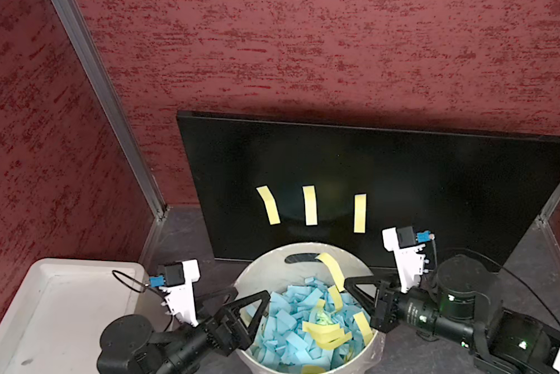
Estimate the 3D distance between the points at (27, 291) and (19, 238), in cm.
9.5
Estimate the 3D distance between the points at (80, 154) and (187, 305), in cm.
57.1
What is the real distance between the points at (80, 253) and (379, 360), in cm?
69.5
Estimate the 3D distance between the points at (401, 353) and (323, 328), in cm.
28.7
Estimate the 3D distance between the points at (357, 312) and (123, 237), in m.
0.702
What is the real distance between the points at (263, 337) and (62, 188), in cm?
52.3
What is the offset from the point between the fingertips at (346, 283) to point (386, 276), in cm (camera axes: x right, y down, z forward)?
5.5, -1.4, -5.5
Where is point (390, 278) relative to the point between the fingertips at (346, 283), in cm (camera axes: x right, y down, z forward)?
6.2, -1.2, -5.6
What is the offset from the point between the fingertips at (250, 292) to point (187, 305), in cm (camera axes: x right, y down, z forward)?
-6.8, 0.8, -8.7
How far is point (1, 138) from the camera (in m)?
0.682
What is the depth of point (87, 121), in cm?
91.6
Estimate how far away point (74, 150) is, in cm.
86.8
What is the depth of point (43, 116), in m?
0.779
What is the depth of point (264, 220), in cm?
72.6
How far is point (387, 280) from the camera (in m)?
0.565
